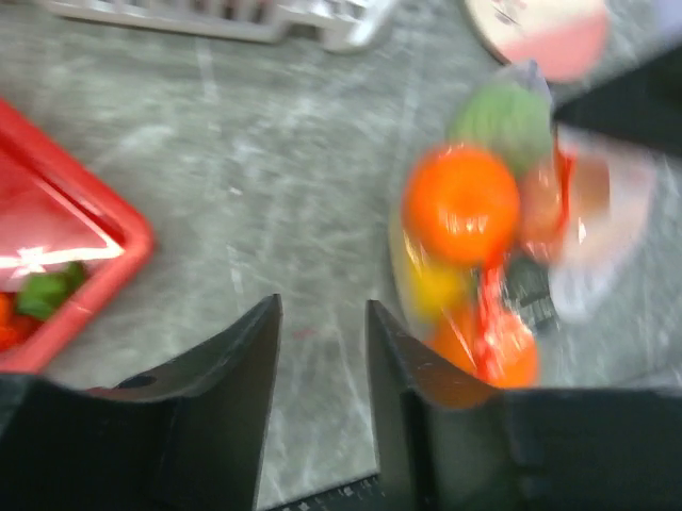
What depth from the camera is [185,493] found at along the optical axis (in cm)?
6.8

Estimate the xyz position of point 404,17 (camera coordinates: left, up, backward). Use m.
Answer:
(-0.066, 0.246, -0.422)

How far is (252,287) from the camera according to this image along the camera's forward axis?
341 millimetres

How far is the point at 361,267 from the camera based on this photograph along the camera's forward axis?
1.230 feet

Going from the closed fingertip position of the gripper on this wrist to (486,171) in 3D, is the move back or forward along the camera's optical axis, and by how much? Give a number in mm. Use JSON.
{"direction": "forward", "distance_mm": 75}

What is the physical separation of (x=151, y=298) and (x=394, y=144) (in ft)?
0.839

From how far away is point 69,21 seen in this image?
316 mm

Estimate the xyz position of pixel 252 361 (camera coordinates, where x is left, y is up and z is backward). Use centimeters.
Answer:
(2.2, -2.6, -10.4)

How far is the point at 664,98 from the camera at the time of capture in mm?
154

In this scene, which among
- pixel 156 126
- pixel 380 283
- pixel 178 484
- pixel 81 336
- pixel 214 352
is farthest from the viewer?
pixel 380 283

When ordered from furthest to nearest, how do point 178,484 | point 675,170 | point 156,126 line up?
point 675,170 > point 156,126 > point 178,484

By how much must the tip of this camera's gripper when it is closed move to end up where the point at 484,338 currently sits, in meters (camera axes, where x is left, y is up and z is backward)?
(-0.092, -0.030, -0.097)

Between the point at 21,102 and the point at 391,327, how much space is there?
33.4cm

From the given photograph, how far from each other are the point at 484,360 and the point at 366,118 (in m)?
0.250

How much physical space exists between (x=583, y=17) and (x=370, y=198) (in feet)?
1.230

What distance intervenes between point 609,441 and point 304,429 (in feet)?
1.115

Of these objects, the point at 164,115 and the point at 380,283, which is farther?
the point at 380,283

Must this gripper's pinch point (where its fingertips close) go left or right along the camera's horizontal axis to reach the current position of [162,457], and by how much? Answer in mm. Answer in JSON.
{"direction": "left", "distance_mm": 18}

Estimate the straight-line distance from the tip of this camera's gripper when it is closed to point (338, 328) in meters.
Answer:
0.217

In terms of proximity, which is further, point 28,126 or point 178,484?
point 28,126

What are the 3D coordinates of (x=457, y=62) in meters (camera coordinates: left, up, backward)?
(-0.125, 0.208, -0.439)

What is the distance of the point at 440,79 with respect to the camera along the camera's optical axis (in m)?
0.429

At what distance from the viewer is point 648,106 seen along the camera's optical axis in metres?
0.157

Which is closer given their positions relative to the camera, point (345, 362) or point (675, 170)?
point (345, 362)

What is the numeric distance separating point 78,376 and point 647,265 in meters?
0.605

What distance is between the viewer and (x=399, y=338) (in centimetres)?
10.5

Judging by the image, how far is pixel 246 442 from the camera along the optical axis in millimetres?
100
